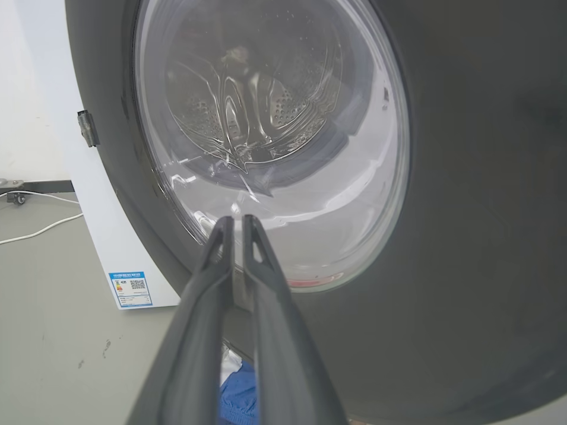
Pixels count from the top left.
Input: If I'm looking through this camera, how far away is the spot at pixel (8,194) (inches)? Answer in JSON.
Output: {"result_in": 36.3}
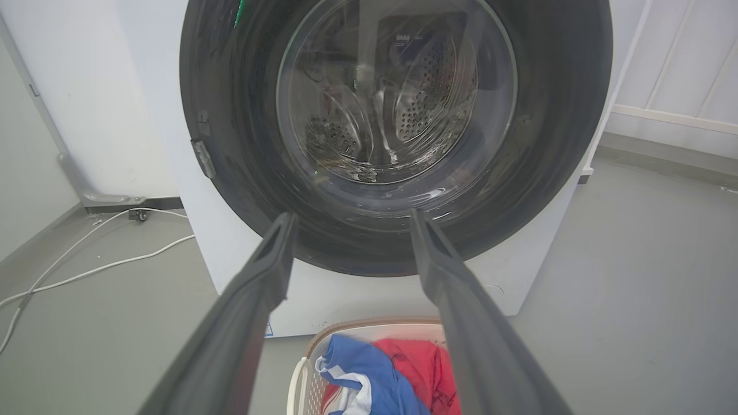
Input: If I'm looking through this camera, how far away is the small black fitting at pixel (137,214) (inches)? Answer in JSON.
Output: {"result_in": 39.2}
